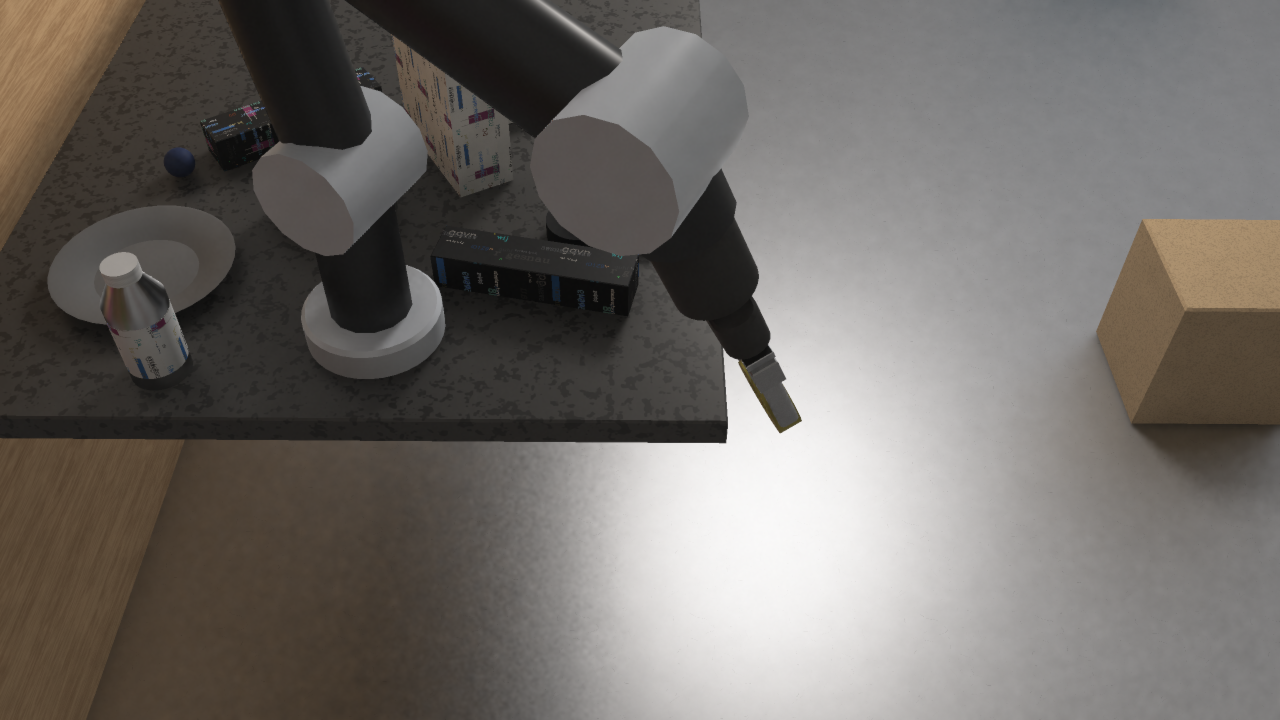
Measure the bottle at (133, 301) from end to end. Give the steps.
Physical size: about 12.9 cm
Edge pixels: (113, 254), (170, 386)
Size in the image = sqrt((170 - 113)^2 + (386 - 254)^2) = 144 px
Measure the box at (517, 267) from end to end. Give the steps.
Physical size: about 19.7 cm
Edge pixels: (431, 254), (637, 286)
Size in the image = sqrt((637 - 431)^2 + (286 - 254)^2) = 208 px
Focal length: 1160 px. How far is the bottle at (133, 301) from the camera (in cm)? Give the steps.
Distance from the camera = focal length * physical size / size in the image = 1160 * 12.9 / 144 = 103.9 cm
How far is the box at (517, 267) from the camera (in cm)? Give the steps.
Distance from the camera = focal length * physical size / size in the image = 1160 * 19.7 / 208 = 109.9 cm
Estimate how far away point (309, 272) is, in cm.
113.3
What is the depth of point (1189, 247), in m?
1.919
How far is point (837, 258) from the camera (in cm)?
230.9
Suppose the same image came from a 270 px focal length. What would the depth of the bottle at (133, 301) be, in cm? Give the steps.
Distance from the camera = focal length * physical size / size in the image = 270 * 12.9 / 144 = 24.2 cm
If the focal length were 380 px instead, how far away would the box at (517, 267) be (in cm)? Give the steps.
Distance from the camera = focal length * physical size / size in the image = 380 * 19.7 / 208 = 36.0 cm
